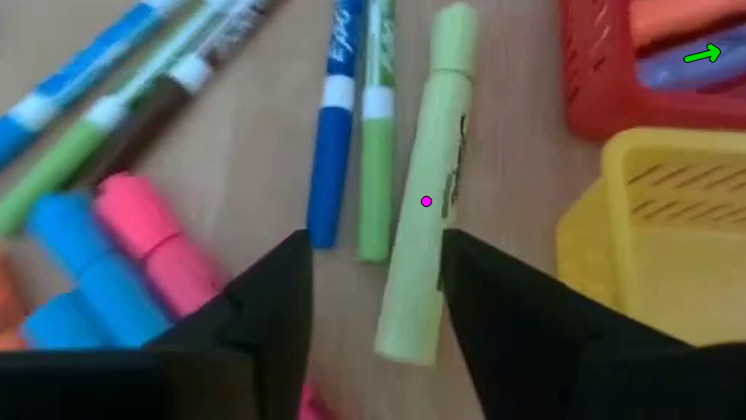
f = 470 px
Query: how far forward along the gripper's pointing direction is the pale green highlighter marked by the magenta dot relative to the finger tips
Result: Approximately 3.9 centimetres.
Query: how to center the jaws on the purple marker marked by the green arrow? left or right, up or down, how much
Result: Right 12.3 centimetres, up 3.7 centimetres.
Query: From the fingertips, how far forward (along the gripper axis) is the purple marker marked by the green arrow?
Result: Approximately 6.7 centimetres.
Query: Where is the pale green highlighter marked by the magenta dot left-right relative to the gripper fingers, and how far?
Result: Right 2.0 centimetres.
